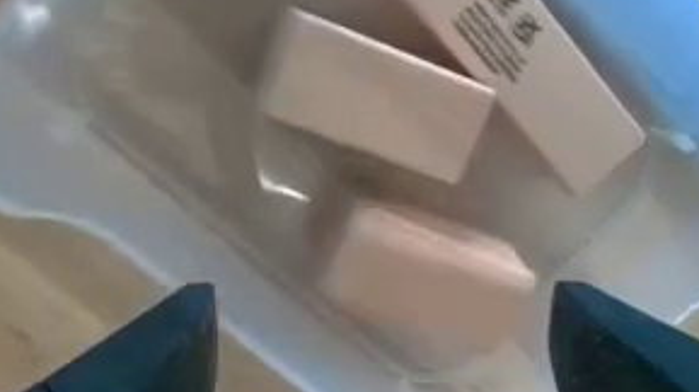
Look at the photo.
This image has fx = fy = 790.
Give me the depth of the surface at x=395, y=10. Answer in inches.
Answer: Approx. 9.6 inches.
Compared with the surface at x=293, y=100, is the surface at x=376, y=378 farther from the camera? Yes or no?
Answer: Yes.
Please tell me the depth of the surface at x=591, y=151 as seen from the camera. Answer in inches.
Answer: Approx. 9.9 inches.
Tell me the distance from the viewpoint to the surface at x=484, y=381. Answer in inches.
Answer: Approx. 11.6 inches.
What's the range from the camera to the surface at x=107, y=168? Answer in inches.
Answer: Approx. 9.6 inches.
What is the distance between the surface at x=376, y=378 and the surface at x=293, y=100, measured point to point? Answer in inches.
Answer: Approx. 4.7 inches.
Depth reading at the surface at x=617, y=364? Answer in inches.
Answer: Approx. 3.4 inches.
